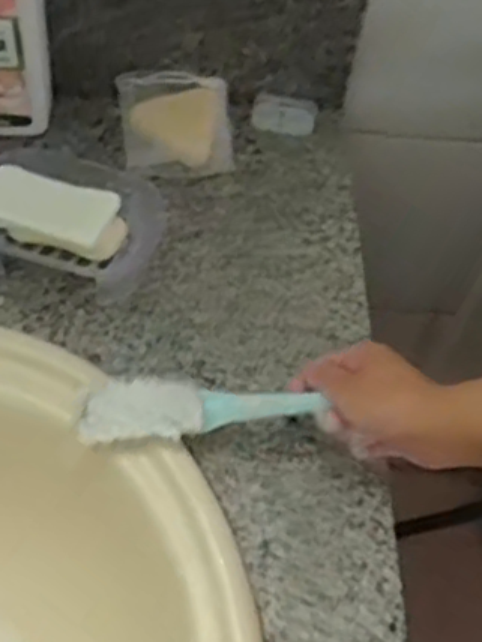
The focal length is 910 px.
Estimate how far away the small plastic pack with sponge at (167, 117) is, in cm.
80.9
